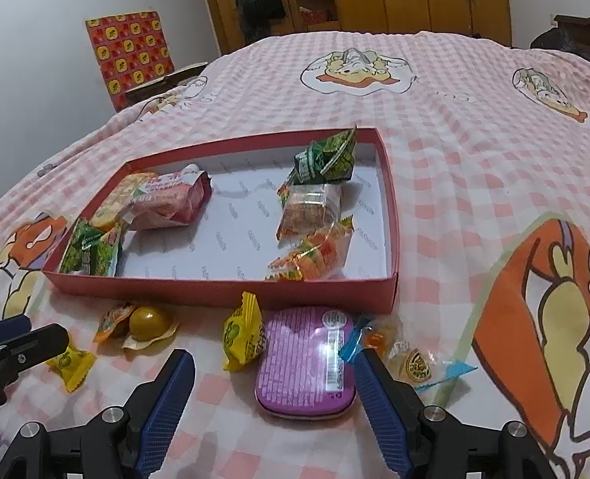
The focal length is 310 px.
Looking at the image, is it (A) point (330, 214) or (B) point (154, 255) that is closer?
(A) point (330, 214)

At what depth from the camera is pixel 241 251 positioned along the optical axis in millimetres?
213

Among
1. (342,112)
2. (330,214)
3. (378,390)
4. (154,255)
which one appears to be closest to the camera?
(378,390)

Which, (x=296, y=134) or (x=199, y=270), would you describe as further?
(x=296, y=134)

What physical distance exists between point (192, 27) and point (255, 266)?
3.417 metres

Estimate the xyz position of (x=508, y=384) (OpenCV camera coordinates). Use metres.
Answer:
(0.105, 0.066, 0.108)

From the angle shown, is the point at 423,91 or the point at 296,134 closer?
the point at 296,134

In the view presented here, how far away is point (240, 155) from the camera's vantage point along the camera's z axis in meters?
0.297

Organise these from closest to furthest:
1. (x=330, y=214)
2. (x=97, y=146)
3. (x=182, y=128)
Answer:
(x=330, y=214) → (x=182, y=128) → (x=97, y=146)

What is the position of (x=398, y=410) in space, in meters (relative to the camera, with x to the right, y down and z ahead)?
(0.030, 0.047, 0.073)

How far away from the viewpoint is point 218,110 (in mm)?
513

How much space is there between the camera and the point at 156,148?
412mm

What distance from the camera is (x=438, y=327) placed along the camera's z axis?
0.147m

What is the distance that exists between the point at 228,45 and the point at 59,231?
11.864 ft

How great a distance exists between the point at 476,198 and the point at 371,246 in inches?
3.98

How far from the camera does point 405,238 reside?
196 millimetres

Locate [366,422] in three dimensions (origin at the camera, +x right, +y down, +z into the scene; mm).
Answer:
(34, 83, 118)

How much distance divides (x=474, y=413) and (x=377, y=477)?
5.3cm

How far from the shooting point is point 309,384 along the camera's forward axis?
125 millimetres

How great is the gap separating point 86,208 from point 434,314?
319 millimetres

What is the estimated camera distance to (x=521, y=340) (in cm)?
12.1

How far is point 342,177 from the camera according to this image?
0.719ft

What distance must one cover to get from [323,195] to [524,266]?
144mm
